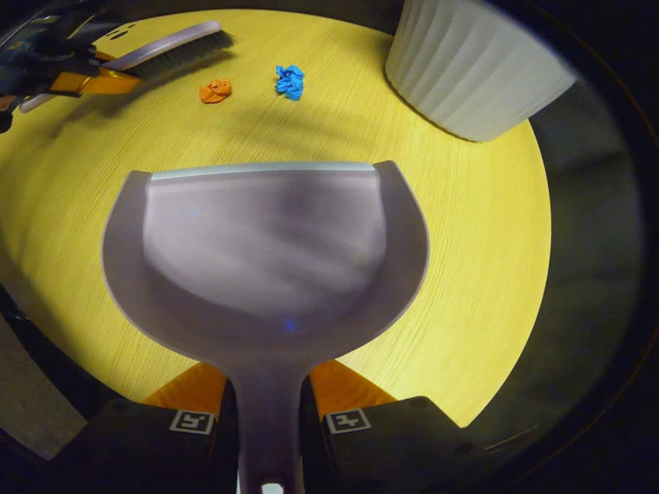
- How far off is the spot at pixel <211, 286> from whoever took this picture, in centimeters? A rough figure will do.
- Around 16 centimeters.
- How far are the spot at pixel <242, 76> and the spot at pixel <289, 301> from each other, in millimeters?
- Just about 289 millimeters.
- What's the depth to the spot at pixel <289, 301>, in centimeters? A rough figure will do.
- Looks like 17 centimeters.
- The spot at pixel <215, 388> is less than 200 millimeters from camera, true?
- yep
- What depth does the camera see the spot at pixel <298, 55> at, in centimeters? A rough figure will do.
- Around 24 centimeters.
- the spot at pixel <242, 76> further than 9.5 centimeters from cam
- yep
